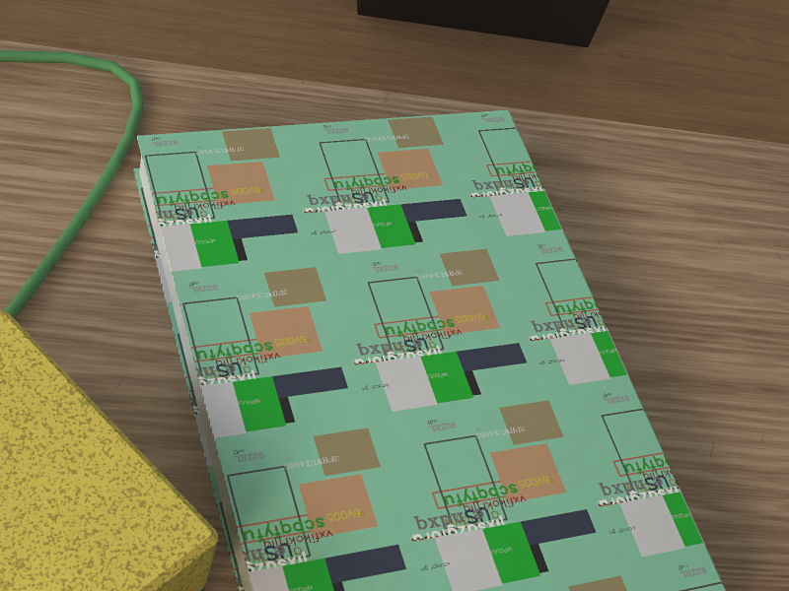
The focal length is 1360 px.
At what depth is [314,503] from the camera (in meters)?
0.38

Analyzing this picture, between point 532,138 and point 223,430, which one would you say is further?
point 532,138

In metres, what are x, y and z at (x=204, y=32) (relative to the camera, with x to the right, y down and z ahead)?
(-0.239, -0.331, 1.708)

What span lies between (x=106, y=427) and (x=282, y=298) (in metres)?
0.08

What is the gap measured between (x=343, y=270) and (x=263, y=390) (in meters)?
0.05

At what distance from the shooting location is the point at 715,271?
1.591ft

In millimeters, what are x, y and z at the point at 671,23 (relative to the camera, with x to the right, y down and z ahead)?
(393, -387, 1929)

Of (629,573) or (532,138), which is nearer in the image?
(629,573)

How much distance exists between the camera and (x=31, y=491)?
337 mm

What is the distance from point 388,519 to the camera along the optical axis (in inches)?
14.84

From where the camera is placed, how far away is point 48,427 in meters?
0.35

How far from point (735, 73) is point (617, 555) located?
5.284ft

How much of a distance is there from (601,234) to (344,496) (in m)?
0.16

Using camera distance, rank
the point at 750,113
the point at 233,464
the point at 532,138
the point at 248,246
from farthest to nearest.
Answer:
the point at 750,113 → the point at 532,138 → the point at 248,246 → the point at 233,464

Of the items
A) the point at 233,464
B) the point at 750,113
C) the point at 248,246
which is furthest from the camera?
the point at 750,113

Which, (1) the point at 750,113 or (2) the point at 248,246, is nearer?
(2) the point at 248,246

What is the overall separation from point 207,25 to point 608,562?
1.43 m

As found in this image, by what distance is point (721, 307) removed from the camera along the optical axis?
0.47 metres

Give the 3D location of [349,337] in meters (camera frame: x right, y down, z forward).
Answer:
(-0.014, 0.013, 0.410)

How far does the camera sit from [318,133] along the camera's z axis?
1.500ft

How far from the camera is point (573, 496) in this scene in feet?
1.29

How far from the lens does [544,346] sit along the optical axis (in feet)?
1.40

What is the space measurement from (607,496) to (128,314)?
0.15 metres
